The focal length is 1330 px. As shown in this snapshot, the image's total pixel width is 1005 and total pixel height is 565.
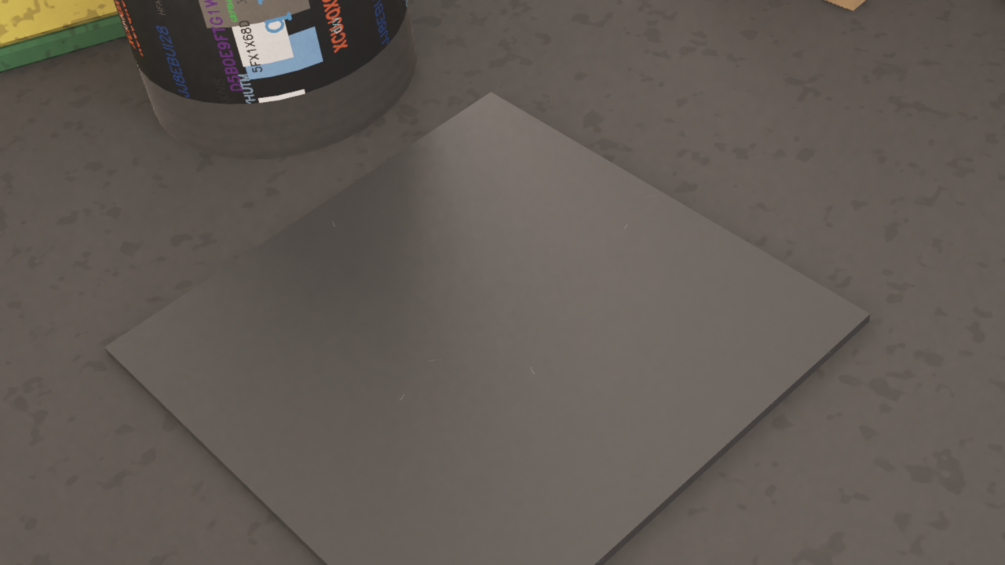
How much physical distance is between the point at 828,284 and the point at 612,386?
0.152 feet

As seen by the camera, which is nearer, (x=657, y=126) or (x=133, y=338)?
(x=133, y=338)

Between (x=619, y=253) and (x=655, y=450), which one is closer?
(x=655, y=450)

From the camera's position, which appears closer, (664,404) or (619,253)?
(664,404)

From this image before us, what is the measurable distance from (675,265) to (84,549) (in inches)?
4.48

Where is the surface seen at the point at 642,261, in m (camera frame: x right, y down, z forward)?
(0.026, -0.004, 0.247)

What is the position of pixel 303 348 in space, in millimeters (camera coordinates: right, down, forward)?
(-36, 12, 240)

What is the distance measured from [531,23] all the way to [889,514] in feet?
0.486

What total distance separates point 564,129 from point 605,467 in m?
0.089

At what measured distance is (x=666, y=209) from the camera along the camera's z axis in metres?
0.256

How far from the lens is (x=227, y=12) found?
255 millimetres

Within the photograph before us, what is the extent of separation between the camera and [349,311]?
0.805 ft

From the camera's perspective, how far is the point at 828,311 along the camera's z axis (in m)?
0.234

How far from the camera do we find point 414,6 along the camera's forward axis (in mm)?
316

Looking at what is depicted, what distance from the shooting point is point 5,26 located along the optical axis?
0.305 m

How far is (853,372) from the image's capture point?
0.227m

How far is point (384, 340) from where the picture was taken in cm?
23.9

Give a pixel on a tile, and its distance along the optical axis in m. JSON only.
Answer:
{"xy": [484, 353], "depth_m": 0.235}
